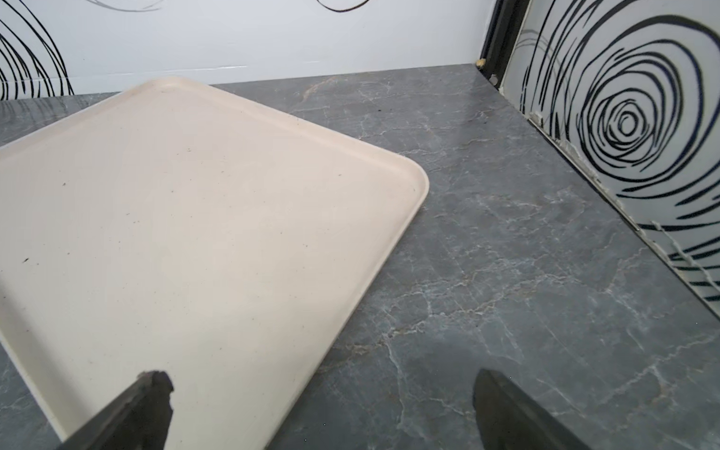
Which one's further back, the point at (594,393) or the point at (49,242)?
The point at (49,242) is further.
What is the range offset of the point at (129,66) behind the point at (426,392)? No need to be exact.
Just about 23 centimeters.
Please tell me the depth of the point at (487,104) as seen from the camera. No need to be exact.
Somewhere near 37 centimeters.
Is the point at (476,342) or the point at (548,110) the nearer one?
Looks like the point at (476,342).
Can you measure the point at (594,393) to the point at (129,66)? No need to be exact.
The distance is about 58 centimeters.
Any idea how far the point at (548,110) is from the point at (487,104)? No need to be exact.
It comes to 10 centimeters.
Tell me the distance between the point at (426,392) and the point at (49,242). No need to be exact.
About 28 centimeters apart.
